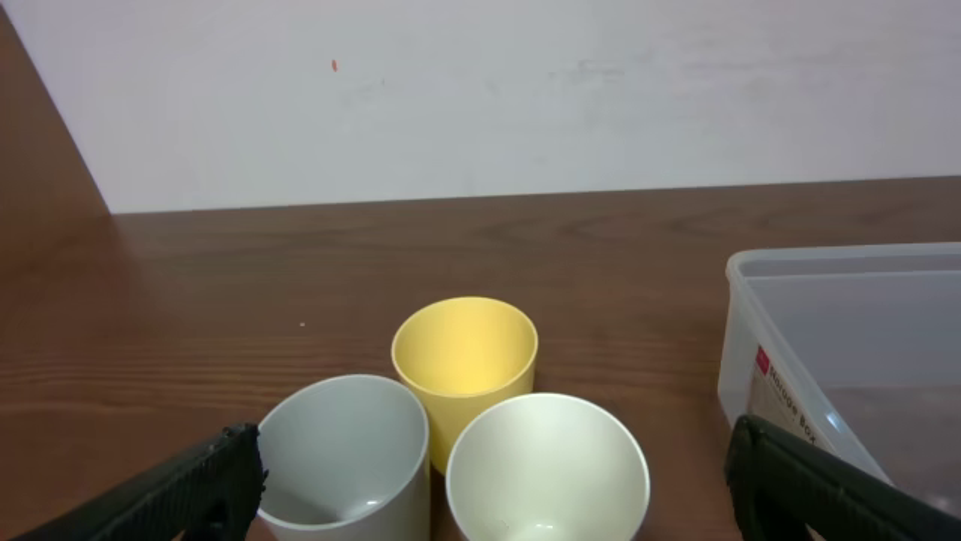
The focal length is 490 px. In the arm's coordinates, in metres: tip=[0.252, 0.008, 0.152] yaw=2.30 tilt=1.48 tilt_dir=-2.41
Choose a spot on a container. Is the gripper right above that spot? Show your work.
Container: at (843, 359)
Spot straight below the gripper: below the image
Gap right in the image ≈ 0.223 m
Gap up in the image ≈ 0.171 m
Image right, in the arm's axes = (cos(yaw), sin(yaw)) = (cos(2.30), sin(2.30)) = (-0.666, 0.746)
Image up, in the arm's axes = (-sin(yaw), cos(yaw)) = (-0.746, -0.666)
Move = gap right * image right + gap up * image up = 0.223 * (-0.666, 0.746) + 0.171 * (-0.746, -0.666) = (-0.276, 0.052) m
Goal = tip + move = (0.252, 0.008) + (-0.276, 0.052) = (-0.024, 0.060) m
Length of the move = sqrt((-0.276)^2 + 0.052^2) = 0.281 m
Lined up (within 0.02 m)? 0.281 >= 0.02, so no
